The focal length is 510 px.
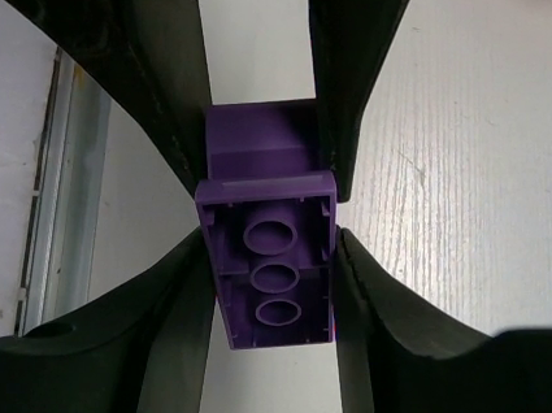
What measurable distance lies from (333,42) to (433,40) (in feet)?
0.901

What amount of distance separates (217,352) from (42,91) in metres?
0.207

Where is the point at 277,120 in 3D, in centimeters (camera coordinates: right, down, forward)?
(0.0, -2.3, 13.7)

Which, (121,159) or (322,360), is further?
(121,159)

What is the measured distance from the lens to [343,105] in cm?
11.1

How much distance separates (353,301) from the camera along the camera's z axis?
0.094 meters

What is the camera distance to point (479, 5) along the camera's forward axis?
0.341m

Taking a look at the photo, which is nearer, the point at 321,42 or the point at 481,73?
the point at 321,42

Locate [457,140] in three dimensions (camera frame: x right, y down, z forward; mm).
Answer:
(121, -43, 331)

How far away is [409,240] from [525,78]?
137 mm

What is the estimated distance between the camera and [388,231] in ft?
1.069

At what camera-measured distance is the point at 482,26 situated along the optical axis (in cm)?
33.9

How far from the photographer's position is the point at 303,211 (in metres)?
0.129

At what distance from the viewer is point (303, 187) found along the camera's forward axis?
0.116m

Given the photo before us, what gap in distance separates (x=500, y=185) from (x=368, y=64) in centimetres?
26.1

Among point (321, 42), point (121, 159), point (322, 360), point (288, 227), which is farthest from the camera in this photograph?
point (121, 159)

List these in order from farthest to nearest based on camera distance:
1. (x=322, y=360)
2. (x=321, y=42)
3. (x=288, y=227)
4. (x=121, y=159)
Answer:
(x=121, y=159), (x=322, y=360), (x=288, y=227), (x=321, y=42)

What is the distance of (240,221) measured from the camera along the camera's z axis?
0.429 ft

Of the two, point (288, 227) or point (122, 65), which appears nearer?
point (122, 65)

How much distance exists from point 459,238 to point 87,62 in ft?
0.901

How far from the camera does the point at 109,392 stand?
0.062 metres

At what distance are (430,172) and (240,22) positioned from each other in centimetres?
16.4

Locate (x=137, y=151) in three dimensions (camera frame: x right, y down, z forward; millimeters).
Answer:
(-92, -37, 340)
